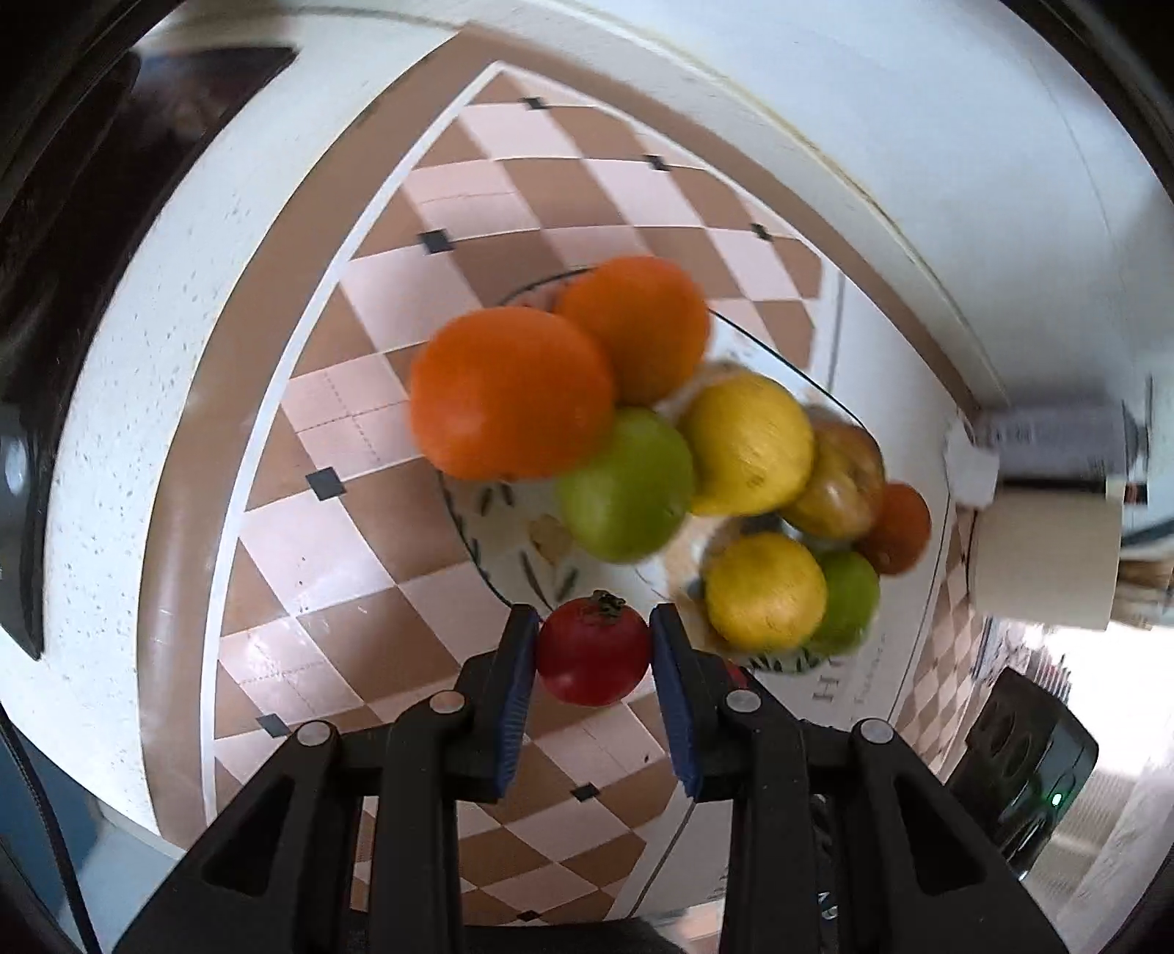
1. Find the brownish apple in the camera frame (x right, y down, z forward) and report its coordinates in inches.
(4.7, 0.1, 7.4)
